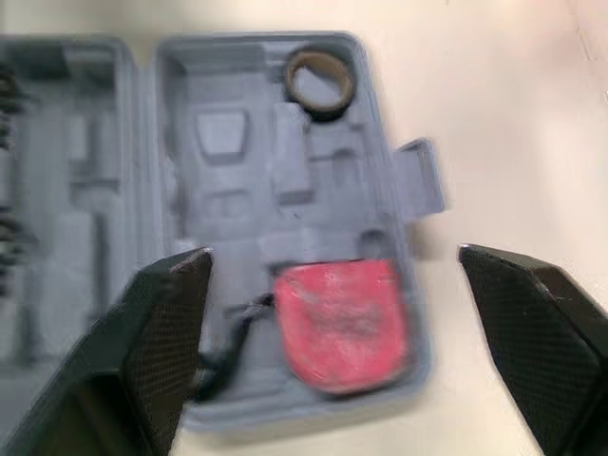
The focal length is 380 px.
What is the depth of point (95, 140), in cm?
19.5
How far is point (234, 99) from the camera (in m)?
0.214
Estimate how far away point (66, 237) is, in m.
0.173
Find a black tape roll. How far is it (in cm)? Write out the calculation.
Location: (324, 64)
Opposite edges: (290, 59), (347, 106)
Span in the image = √((347 - 290)² + (106 - 59)²) = 74 px
Actual span ≈ 4.4 cm
Depth = focal length · actual span / span in the image = 380 · 4.4 / 74 = 22.6 cm
